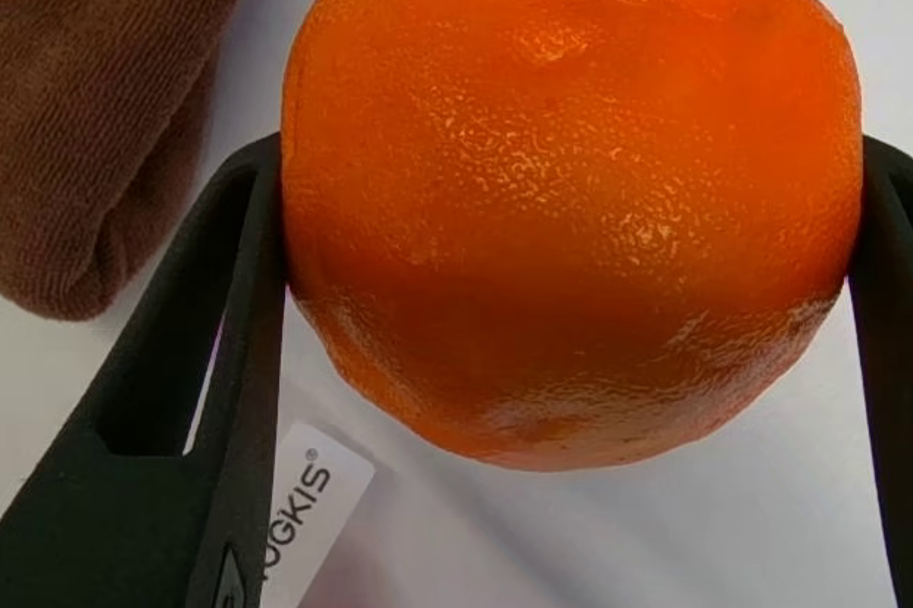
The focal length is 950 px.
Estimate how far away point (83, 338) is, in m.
0.22
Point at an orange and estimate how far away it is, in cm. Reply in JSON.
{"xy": [568, 181], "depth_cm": 9.5}
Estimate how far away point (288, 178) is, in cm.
11.2
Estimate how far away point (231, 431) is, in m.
0.09
